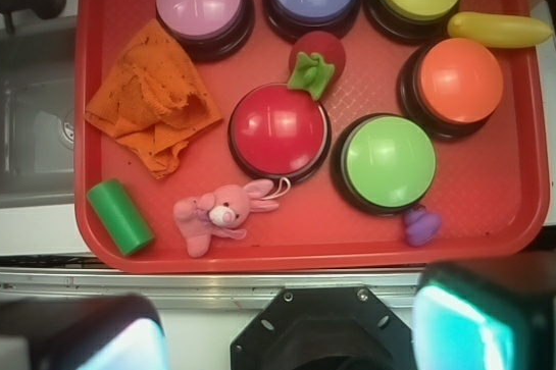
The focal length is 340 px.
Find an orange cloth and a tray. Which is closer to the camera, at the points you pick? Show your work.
Orange cloth: at (149, 98), depth: about 23.9 cm
Tray: at (515, 149), depth: about 29.7 cm
Comparison: 23.9 < 29.7
Answer: orange cloth
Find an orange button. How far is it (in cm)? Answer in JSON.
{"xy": [459, 83], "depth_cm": 26.5}
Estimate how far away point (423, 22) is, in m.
0.278
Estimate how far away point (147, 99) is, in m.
0.239
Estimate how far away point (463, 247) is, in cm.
27.8
